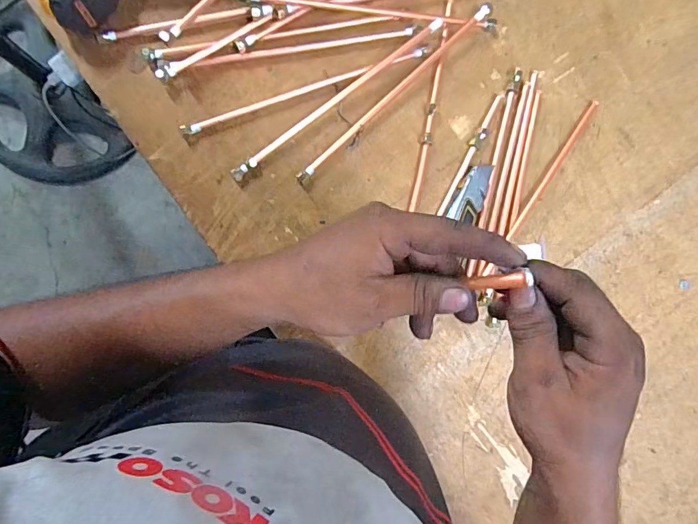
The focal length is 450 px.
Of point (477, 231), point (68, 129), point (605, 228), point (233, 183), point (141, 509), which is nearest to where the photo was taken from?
point (141, 509)

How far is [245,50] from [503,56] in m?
0.31

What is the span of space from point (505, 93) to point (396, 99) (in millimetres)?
138

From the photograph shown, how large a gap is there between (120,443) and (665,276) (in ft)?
2.14

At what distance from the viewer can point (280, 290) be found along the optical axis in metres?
0.26

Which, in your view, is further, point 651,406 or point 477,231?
point 651,406

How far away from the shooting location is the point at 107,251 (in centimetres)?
125.2

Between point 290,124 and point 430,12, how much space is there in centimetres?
22.0

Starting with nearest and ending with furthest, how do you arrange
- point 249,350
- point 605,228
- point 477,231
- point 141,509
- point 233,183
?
point 141,509, point 477,231, point 249,350, point 233,183, point 605,228

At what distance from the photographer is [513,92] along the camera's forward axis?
1.825 feet

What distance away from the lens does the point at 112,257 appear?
125.2cm

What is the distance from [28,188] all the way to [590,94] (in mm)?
1329

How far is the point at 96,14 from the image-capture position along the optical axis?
0.47 meters

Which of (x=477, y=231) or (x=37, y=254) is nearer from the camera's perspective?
(x=477, y=231)

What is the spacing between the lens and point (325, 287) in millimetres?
251

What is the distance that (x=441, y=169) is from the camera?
553 mm

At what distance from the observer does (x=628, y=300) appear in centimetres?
58.4

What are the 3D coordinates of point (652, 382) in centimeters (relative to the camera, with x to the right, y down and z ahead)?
(40.2, 16.0, 59.7)

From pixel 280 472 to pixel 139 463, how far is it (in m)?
0.06

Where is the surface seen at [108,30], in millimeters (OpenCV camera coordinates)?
(-261, -252, 491)

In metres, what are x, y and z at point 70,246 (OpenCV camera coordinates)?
(-0.758, -0.042, 1.225)

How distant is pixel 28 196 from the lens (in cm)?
120.7

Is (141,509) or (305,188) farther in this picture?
(305,188)
